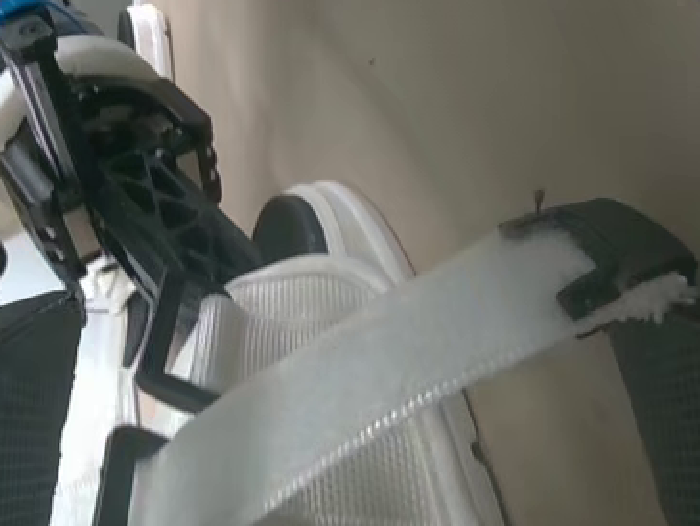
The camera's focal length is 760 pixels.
[INFO] real distance the white woven strap at <376, 379> to pixel <185, 108> (inches): 5.9
[INFO] camera range to the white woven strap at <376, 379> (inches): 3.9
[INFO] nearest pick (pixel <204, 119>, pixel <133, 525>): pixel <133, 525>
